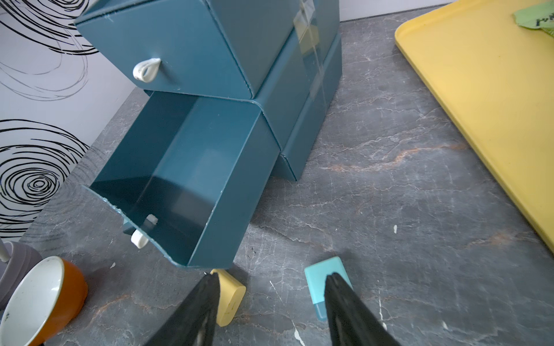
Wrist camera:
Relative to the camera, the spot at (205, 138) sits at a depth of 27.3 centimeters.
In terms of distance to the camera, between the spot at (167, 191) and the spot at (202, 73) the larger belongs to the spot at (167, 191).
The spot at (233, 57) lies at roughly 12.7 centimeters from the camera.
